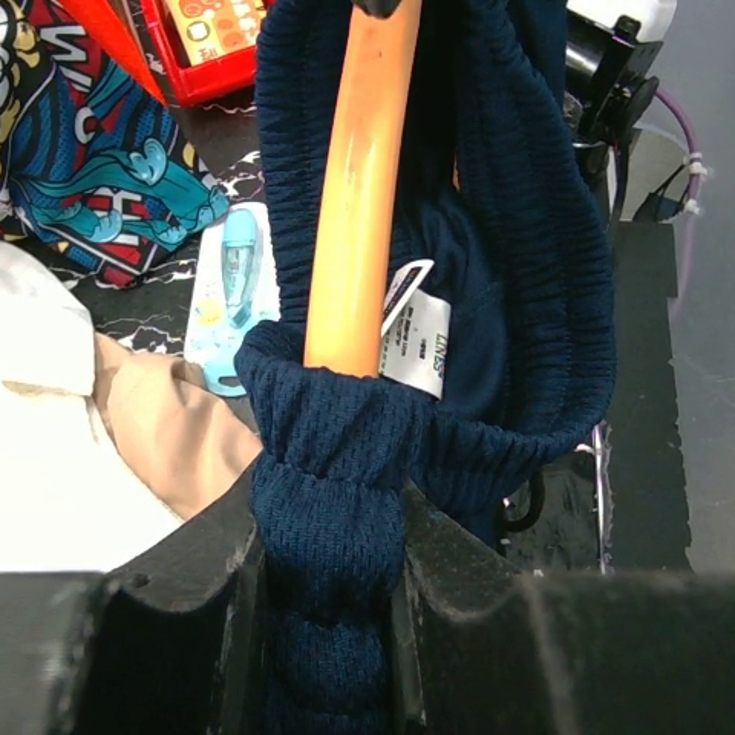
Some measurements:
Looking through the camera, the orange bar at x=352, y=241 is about 10 cm away.
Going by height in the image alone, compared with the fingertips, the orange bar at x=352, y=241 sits higher.
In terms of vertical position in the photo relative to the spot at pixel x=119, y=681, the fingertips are further up.
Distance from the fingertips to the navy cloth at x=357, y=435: 6 cm.
